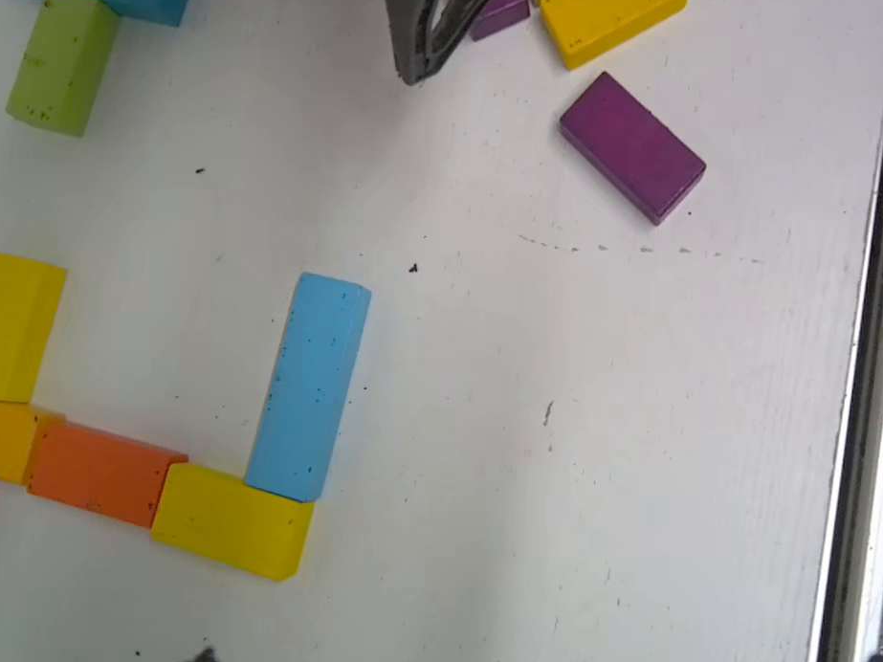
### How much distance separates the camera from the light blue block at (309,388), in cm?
About 26.9 cm.

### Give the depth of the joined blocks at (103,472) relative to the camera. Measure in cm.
About 27.4 cm.

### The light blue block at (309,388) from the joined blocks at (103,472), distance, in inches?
About 3.7 in.

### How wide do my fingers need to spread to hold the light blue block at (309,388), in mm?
About 32 mm.

